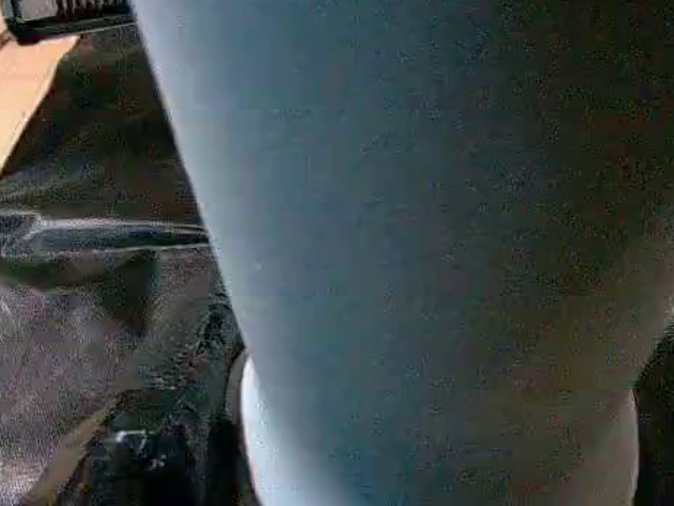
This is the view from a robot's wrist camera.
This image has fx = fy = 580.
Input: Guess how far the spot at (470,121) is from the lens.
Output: 3.8 centimeters
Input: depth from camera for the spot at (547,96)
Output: 3.6 centimeters
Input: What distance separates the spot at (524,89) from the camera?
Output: 3.6 centimeters
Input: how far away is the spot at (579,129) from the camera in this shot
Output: 3.7 centimeters
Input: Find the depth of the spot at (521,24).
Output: 3.4 centimeters
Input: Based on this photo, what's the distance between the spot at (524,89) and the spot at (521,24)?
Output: 0.4 centimeters
